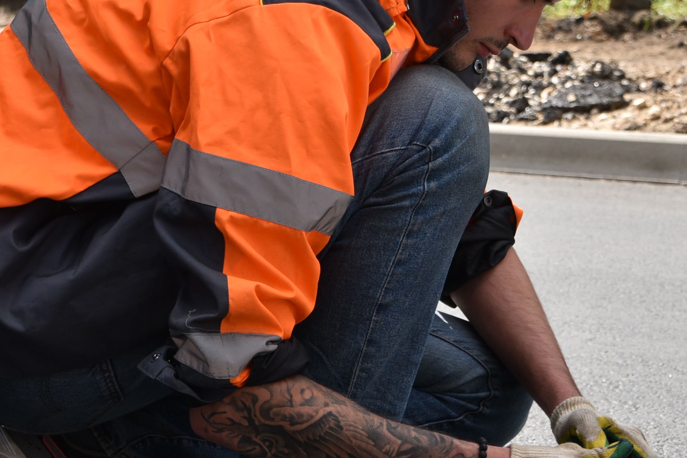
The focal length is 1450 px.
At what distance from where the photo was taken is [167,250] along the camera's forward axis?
70.5 inches

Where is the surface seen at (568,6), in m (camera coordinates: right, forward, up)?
(1.80, 11.60, 1.79)

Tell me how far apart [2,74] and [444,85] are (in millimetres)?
615

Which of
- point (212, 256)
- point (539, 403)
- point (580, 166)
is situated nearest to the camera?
point (212, 256)

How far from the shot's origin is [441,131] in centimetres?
206

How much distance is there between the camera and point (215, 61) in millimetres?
1795

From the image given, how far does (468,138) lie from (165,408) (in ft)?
2.00

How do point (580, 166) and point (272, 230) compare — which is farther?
point (580, 166)

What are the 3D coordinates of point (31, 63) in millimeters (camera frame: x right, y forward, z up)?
(-426, 2015, 227)

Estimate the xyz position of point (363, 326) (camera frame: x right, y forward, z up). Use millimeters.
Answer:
(28, 2033, -136)

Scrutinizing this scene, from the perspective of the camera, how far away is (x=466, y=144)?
6.82ft

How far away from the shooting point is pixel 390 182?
205 centimetres

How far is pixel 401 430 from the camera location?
6.47ft

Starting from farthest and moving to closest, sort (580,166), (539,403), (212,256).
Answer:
(580,166), (539,403), (212,256)

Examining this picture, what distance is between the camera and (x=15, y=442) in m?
2.28

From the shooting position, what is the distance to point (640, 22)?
34.4 ft

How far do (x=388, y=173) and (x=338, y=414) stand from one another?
35 cm

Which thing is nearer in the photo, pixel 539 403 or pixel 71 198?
pixel 71 198

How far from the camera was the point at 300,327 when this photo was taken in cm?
205

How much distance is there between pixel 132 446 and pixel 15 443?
0.59 ft

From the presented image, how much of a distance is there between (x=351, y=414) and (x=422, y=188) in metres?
0.34

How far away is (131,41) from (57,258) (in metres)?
0.30
